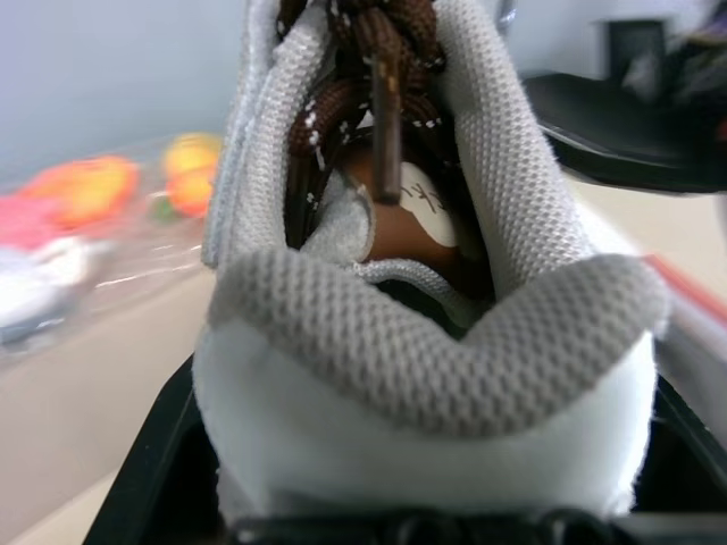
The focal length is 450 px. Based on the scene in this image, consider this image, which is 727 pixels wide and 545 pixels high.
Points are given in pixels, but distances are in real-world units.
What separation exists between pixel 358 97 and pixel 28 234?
1.274 feet

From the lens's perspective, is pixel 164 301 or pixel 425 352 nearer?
pixel 425 352

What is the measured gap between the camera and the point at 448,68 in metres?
0.075

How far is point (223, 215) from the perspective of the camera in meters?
0.068

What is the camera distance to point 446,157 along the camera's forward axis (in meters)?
0.081

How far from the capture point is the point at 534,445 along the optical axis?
0.166 feet

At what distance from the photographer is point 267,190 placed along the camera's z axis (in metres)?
0.066

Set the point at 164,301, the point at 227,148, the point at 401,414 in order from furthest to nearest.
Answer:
the point at 164,301 → the point at 227,148 → the point at 401,414

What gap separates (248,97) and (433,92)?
0.032m

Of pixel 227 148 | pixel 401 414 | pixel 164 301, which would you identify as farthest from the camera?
pixel 164 301

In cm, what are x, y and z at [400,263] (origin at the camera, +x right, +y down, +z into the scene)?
(0.6, -0.2, 7.6)

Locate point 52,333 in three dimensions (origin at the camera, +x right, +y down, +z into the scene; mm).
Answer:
(-223, 42, 316)

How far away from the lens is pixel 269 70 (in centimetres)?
7.2

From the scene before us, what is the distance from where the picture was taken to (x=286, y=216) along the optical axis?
0.240 feet

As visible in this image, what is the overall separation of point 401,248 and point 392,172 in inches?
0.60

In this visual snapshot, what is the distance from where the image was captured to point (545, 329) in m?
0.053

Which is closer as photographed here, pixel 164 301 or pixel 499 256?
pixel 499 256

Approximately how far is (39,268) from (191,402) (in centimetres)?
32.7

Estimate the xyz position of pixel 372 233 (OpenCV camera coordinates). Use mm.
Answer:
(1, -7, 73)

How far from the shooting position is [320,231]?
7.3 cm

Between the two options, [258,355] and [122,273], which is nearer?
[258,355]

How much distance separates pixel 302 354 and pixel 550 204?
1.65 inches

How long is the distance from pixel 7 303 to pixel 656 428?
373mm
